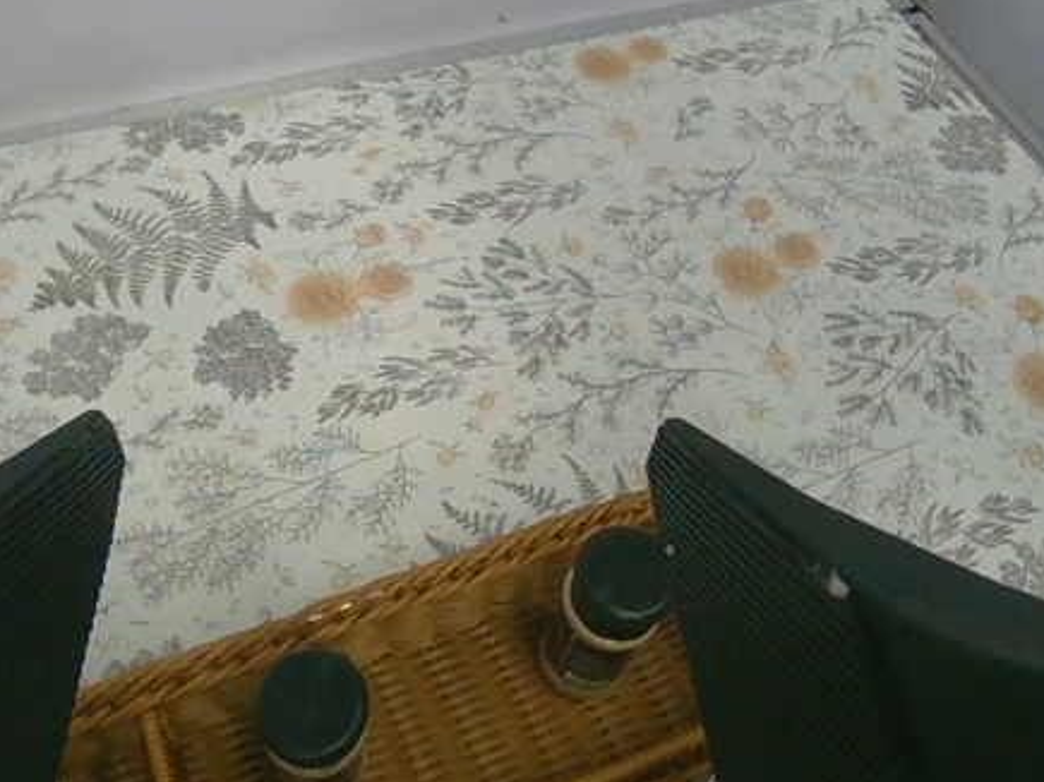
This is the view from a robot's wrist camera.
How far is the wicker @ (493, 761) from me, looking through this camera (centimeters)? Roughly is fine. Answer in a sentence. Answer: The depth of the wicker @ (493, 761) is 46 centimeters.
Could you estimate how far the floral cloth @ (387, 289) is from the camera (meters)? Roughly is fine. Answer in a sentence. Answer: Relative to the camera, the floral cloth @ (387, 289) sits at a depth of 0.62 meters.
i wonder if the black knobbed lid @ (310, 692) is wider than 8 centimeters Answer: no
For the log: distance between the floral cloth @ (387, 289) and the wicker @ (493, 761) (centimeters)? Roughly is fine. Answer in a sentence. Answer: distance from the floral cloth @ (387, 289) to the wicker @ (493, 761) is roughly 28 centimeters
